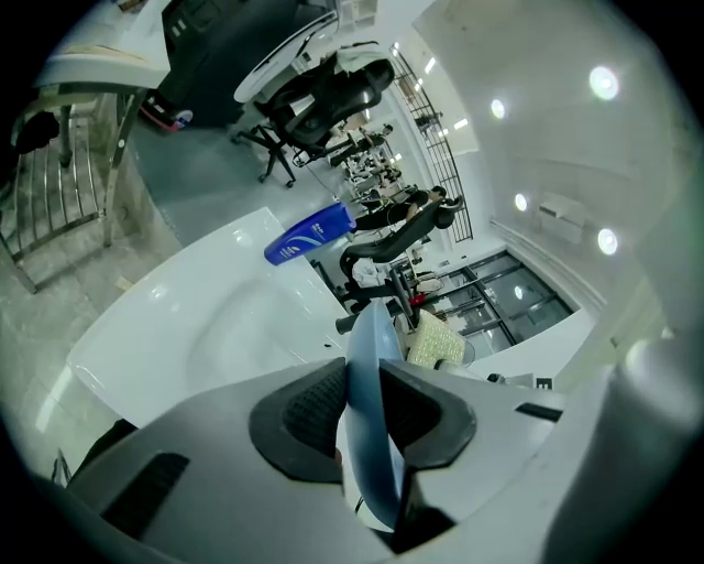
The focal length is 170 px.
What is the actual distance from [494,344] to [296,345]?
15.154 ft

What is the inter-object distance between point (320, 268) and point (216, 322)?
111.3 centimetres

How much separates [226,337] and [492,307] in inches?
208.06

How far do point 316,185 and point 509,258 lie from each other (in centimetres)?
631.9

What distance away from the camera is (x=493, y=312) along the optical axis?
3627mm

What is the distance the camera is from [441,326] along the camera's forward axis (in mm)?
188

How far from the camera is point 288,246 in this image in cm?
26.8

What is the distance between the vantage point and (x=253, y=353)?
22.2cm

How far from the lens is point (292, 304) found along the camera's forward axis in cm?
32.6

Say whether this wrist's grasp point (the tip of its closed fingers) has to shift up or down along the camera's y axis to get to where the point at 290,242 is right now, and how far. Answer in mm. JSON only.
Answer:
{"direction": "up", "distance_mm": 115}

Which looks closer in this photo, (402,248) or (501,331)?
(402,248)

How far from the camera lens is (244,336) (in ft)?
0.709

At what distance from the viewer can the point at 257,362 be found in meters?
0.223

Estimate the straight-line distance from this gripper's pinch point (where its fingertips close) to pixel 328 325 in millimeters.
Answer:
316

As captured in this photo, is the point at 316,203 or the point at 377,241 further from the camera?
the point at 316,203

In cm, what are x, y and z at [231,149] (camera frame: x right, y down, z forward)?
(-83.9, -88.1, 78.3)

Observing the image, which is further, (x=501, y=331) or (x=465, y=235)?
(x=465, y=235)

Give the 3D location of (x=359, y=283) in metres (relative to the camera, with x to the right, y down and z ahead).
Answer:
(0.017, 0.020, 0.832)

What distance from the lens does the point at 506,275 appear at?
411.5cm

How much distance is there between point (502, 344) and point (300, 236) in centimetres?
476.1

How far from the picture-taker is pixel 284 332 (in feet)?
0.966

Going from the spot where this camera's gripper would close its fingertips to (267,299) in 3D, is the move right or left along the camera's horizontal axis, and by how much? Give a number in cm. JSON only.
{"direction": "left", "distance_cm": 16.6}

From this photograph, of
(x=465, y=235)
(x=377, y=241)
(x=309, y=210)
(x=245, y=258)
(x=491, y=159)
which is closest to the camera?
(x=245, y=258)

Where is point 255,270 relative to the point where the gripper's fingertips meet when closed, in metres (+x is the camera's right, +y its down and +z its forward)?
(-0.181, -0.069, 0.151)

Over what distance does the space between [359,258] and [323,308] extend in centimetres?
51.9

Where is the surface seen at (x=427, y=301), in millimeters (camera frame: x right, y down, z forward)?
(2199, 667, 4842)

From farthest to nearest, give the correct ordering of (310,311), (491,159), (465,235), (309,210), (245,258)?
(465,235) > (491,159) > (309,210) > (310,311) > (245,258)
